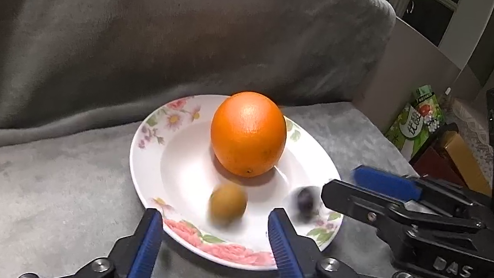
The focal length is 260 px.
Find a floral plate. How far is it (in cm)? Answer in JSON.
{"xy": [176, 170], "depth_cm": 20.9}
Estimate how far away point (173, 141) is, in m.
0.223
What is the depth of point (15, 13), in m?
0.138
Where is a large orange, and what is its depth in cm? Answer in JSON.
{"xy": [247, 126], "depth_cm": 19.4}
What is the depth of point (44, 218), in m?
0.154
